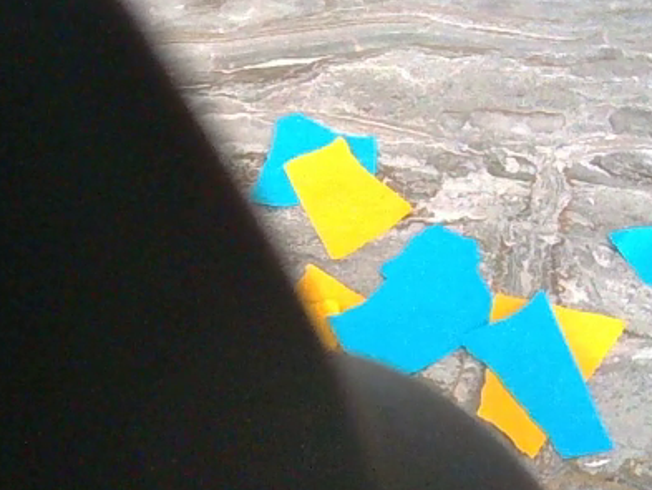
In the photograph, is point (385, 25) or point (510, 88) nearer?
point (510, 88)

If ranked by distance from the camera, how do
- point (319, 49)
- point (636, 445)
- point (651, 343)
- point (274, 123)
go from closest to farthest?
point (636, 445) → point (651, 343) → point (274, 123) → point (319, 49)

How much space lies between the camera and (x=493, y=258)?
1.086 ft

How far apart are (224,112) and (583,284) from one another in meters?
0.224

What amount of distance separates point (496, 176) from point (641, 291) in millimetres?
91

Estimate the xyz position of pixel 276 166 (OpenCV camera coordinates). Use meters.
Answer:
(-0.029, -0.044, 0.366)

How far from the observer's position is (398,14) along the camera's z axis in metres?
0.443

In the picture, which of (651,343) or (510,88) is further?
(510,88)

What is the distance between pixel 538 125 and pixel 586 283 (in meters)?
0.105

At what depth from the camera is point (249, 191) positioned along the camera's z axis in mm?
361

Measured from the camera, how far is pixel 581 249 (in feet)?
1.089

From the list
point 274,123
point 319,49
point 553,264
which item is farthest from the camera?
point 319,49

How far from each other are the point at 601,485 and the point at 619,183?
0.161m

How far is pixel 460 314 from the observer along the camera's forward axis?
31.3 cm

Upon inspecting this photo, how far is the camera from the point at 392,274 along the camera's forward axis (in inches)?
12.80

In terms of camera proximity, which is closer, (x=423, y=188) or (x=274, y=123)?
(x=423, y=188)

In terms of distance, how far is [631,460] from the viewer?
0.274 meters

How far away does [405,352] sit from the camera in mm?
301

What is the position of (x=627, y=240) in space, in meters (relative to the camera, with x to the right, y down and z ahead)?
(0.148, -0.003, 0.333)

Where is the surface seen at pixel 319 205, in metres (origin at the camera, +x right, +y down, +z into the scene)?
(-0.004, -0.022, 0.352)

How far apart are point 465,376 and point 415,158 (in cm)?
13.1

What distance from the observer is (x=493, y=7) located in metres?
0.442

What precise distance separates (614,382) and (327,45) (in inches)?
10.44
